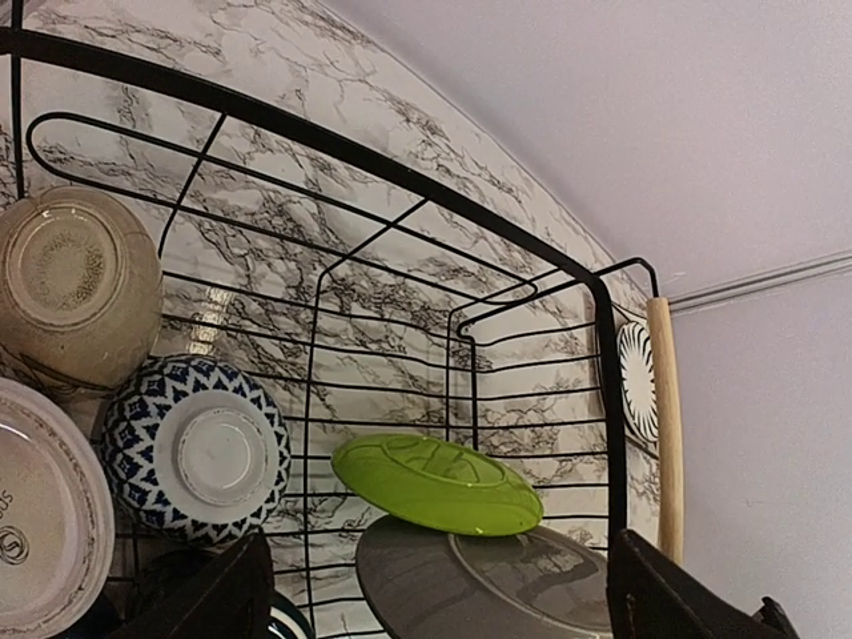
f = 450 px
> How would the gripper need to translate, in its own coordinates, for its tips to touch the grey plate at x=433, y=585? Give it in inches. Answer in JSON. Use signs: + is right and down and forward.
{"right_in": -0.1, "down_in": 3.8, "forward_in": 2.2}
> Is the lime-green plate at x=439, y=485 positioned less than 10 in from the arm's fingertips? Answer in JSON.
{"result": true}
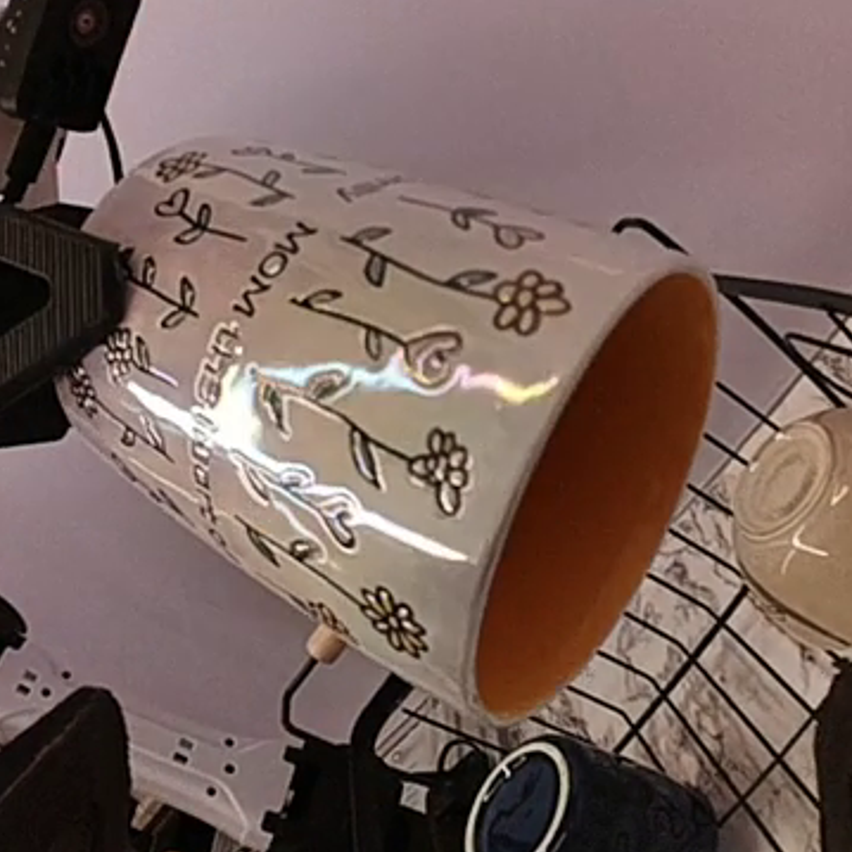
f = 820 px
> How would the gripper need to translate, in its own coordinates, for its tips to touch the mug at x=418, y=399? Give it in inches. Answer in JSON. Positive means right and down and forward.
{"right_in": -0.2, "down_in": -1.3, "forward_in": 1.2}
